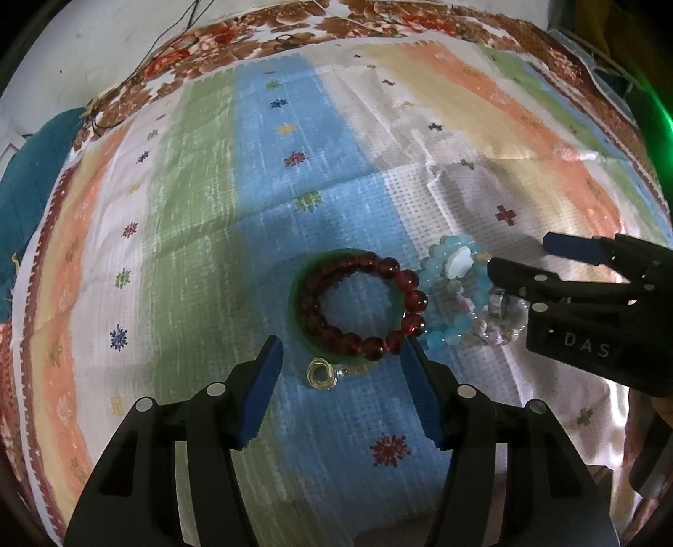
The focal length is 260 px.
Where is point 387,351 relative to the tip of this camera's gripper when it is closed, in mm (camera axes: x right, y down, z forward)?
(27, 9, 15)

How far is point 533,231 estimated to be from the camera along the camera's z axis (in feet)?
0.538

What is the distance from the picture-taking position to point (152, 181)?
0.218 metres

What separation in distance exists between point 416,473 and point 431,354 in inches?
2.89

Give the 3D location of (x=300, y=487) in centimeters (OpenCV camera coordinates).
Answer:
(-2.3, 12.0, 11.2)

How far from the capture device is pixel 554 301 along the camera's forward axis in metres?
0.085

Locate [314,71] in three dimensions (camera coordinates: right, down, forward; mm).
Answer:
(-38, -297, 284)

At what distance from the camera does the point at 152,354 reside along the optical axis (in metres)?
0.147

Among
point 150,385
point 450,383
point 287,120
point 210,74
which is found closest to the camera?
point 450,383

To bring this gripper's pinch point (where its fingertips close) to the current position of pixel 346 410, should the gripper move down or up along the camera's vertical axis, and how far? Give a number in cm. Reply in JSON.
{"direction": "down", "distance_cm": 4.0}

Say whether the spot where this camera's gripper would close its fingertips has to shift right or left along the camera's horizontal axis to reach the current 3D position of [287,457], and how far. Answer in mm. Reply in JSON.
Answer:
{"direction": "left", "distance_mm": 31}

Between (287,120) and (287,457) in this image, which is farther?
(287,120)

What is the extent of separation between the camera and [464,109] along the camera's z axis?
23.3 centimetres

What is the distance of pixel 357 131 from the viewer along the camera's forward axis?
21.7 centimetres

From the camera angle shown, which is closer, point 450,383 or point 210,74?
point 450,383

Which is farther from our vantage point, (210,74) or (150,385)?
(210,74)

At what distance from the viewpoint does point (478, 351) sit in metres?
0.138

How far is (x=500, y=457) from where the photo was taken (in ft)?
0.356

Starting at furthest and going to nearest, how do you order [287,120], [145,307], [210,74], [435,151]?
[210,74] → [287,120] → [435,151] → [145,307]

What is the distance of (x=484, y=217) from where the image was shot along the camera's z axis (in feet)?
0.558

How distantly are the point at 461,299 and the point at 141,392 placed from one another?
0.232m

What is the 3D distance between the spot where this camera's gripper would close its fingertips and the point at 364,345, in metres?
0.013

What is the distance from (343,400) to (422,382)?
2.66 inches

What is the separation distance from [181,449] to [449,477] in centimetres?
16.1

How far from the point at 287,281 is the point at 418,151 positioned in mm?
156

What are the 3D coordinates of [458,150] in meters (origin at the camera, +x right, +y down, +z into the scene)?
(0.108, -0.117, 0.199)

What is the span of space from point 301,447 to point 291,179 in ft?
0.635
